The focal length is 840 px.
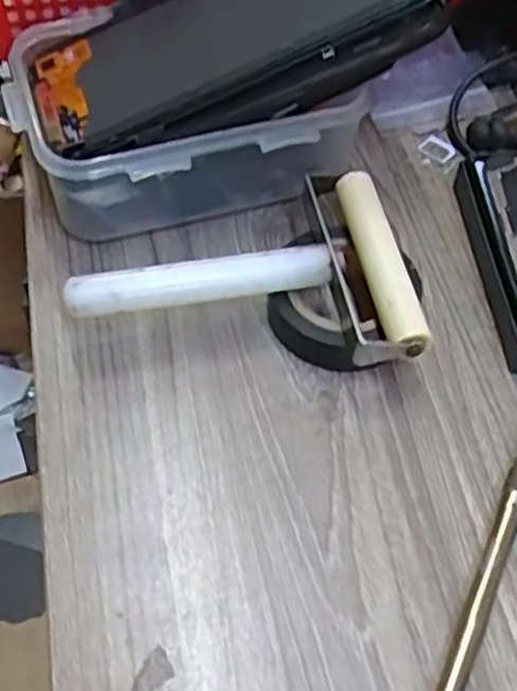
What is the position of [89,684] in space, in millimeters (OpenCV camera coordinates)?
(-51, 102, 252)

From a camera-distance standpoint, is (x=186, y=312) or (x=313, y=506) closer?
(x=313, y=506)

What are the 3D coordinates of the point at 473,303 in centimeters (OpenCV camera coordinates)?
(8.6, -1.7, 33.7)

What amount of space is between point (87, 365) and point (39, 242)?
0.217 ft

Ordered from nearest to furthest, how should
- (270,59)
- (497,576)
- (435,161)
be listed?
1. (497,576)
2. (270,59)
3. (435,161)

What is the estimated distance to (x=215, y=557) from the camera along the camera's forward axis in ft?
0.90

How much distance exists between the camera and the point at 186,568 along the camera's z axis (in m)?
0.27

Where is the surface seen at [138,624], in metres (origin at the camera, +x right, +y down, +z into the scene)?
(-0.038, 0.087, 0.263)

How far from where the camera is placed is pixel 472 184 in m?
0.36

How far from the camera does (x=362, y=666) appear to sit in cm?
26.0

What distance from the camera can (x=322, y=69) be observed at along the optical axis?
1.032 feet

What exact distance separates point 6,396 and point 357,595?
93.6 centimetres

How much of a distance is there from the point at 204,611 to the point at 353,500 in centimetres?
6.3

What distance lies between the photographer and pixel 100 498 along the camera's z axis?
286mm

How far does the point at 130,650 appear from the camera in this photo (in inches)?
10.18

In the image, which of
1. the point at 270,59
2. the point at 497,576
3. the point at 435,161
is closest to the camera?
the point at 497,576

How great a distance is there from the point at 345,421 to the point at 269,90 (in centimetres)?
12.6

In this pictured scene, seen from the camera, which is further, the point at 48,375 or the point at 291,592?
the point at 48,375

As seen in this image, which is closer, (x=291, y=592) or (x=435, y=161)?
(x=291, y=592)

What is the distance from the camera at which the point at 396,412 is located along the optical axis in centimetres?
31.0

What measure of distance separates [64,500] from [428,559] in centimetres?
12.3

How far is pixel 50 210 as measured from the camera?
346 millimetres

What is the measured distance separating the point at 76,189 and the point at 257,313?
86mm
